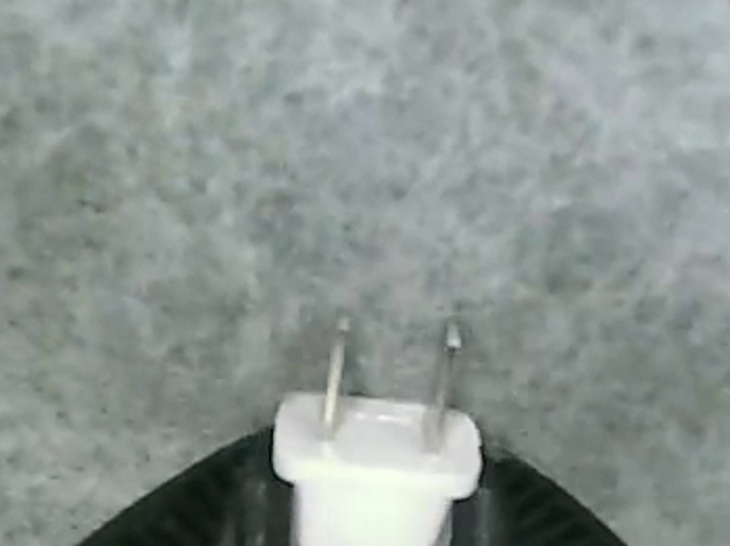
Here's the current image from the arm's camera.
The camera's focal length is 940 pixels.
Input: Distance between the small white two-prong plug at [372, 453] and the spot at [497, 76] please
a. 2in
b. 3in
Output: a. 2in
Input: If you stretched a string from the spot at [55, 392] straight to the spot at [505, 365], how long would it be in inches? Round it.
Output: 2in
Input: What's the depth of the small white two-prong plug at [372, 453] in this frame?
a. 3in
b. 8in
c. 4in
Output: c. 4in
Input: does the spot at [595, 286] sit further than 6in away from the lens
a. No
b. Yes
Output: a. No
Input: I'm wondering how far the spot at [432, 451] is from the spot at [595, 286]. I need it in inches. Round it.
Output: 1in
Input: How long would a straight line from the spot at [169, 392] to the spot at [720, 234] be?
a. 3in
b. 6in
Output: a. 3in
